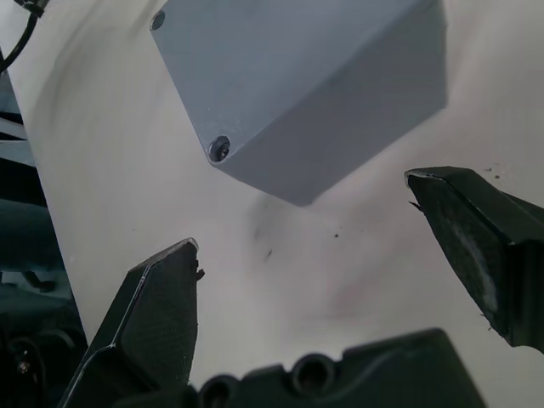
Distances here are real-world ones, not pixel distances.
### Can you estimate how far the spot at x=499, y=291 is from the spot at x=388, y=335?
roughly 4.4 cm

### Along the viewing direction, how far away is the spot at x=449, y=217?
roughly 8.0 cm

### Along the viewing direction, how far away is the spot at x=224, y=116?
roughly 9.2 cm

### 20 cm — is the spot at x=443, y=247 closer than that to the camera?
yes

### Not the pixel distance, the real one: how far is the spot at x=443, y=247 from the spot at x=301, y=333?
roughly 5.4 cm

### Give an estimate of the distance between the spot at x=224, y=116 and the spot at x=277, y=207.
roughly 5.0 cm

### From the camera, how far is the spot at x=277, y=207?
roughly 13.2 cm

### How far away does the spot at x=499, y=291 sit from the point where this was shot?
roughly 6.5 cm

